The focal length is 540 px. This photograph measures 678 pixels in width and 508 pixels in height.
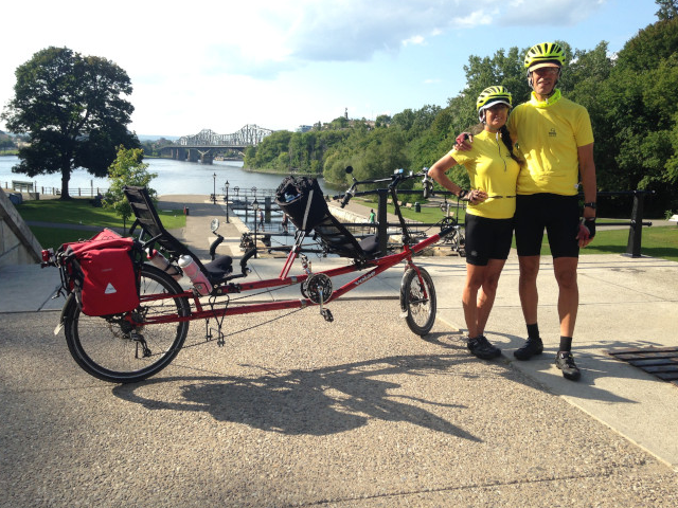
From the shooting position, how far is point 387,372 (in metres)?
3.87

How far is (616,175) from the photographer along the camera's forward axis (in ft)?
141

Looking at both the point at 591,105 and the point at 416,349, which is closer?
the point at 416,349

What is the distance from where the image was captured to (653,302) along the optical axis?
5.84 meters

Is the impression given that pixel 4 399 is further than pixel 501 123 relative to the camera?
No

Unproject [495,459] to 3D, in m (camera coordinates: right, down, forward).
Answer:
(0.79, 1.04, 2.75)

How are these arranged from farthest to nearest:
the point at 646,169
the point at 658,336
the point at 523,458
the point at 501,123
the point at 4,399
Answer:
the point at 646,169, the point at 658,336, the point at 501,123, the point at 4,399, the point at 523,458

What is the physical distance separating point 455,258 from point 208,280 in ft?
18.8

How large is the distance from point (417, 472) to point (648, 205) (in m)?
44.7

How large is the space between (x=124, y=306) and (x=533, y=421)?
2.54 meters

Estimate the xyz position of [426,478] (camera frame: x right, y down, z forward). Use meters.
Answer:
(0.41, 1.07, 2.57)

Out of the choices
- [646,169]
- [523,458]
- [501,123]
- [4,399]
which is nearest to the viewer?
[523,458]

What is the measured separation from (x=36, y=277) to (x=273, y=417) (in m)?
4.32

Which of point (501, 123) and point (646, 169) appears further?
point (646, 169)

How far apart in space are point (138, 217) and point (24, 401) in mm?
1418

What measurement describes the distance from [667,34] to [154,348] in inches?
2242

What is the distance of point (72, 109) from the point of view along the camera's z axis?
189 feet

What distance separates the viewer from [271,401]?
11.0 ft

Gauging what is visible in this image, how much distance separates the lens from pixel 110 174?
46471 millimetres

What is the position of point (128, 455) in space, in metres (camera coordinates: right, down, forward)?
(-1.05, 1.01, 2.71)

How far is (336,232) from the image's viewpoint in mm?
4258

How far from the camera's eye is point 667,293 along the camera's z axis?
245 inches

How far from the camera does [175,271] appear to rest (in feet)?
12.2
